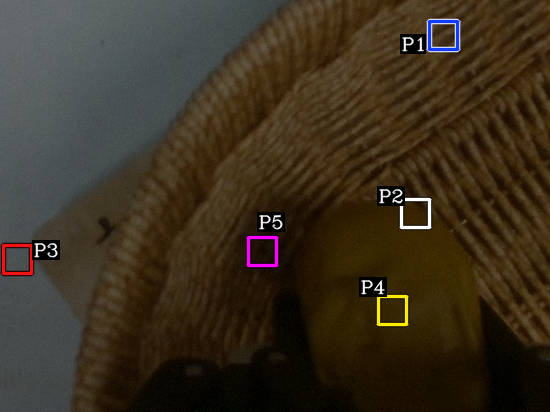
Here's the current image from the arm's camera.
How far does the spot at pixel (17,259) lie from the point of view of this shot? Approx. 24.7 cm
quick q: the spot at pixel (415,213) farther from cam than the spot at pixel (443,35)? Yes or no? No
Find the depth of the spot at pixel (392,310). Approx. 15.3 cm
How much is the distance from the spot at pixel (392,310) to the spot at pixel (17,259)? Approx. 14.8 cm
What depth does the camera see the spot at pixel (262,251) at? Approx. 21.7 cm
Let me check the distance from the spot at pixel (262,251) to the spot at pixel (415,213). Approx. 5.8 cm
